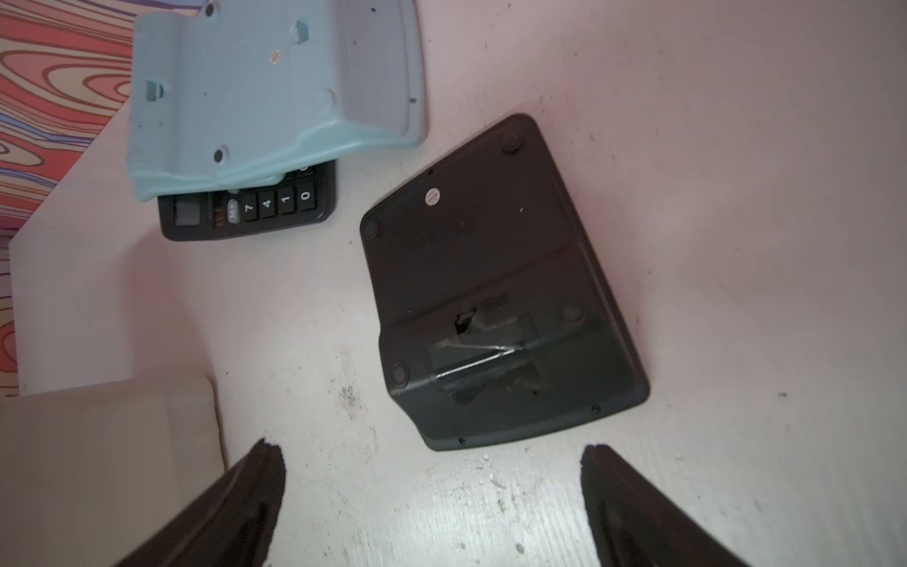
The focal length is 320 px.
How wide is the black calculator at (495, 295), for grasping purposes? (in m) 0.115 m
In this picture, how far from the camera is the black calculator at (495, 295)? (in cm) 14.7 cm
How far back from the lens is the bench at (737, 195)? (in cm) 13.3 cm
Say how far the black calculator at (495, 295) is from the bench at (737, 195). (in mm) 107 mm
